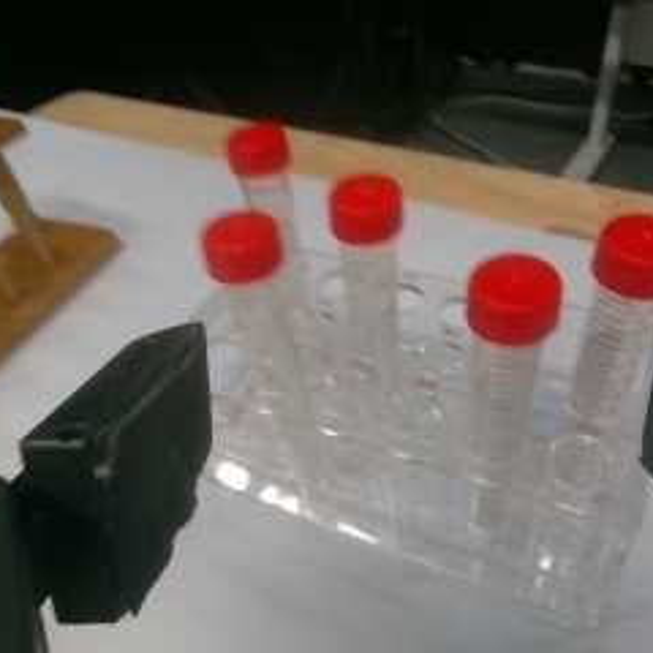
- which one is more distant the smooth red plastic cap at (240,238) or the red screw cap at (257,142)
- The red screw cap
- is the red screw cap at (257,142) thinner than 0.32 inches across
Reply YES or NO.
- NO
- 2 inches of clearance, enough for the smooth red plastic cap at (240,238)? Reply YES or NO.
- YES
